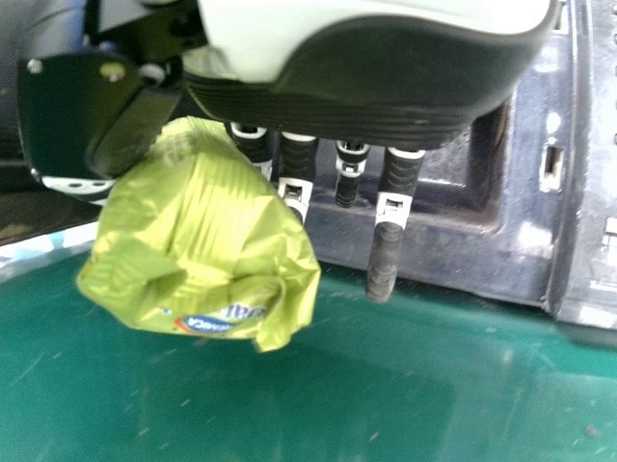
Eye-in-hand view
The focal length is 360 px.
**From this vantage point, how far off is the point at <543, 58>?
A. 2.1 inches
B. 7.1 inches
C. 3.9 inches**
B. 7.1 inches

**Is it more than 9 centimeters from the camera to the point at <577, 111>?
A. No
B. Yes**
B. Yes

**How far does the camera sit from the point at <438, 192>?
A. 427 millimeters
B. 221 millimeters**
B. 221 millimeters

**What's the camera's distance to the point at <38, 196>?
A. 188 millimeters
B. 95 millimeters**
A. 188 millimeters

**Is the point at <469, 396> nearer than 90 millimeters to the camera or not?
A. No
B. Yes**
A. No

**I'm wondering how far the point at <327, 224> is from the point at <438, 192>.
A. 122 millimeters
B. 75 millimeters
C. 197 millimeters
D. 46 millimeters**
B. 75 millimeters

